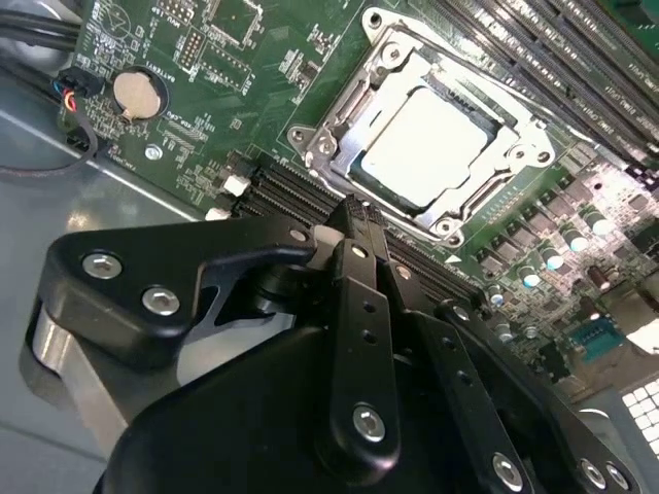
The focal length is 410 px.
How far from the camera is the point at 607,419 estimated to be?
0.694 feet

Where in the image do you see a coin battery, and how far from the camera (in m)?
(138, 93), 0.171 m

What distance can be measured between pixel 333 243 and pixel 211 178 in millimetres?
98

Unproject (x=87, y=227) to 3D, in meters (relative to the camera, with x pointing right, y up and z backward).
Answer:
(-0.098, 0.007, -0.166)

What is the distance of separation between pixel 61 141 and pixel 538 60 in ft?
0.680

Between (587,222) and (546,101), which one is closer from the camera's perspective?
(546,101)

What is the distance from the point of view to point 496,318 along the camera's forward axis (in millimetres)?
236

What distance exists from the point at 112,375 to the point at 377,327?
50 millimetres

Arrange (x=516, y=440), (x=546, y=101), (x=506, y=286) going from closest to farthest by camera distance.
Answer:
1. (x=516, y=440)
2. (x=546, y=101)
3. (x=506, y=286)

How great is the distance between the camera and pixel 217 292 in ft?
0.306

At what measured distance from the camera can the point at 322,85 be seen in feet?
0.556

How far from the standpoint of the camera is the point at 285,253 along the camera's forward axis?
0.105m

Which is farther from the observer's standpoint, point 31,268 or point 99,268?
point 31,268

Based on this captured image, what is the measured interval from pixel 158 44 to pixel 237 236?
115mm

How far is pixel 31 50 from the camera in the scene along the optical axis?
18.4 cm

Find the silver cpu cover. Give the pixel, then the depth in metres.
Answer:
[332, 132], 0.175 metres

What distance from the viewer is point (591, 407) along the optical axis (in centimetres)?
22.2

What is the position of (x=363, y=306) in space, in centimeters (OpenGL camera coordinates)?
(0.8, -1.4, -9.3)

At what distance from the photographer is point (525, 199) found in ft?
0.630
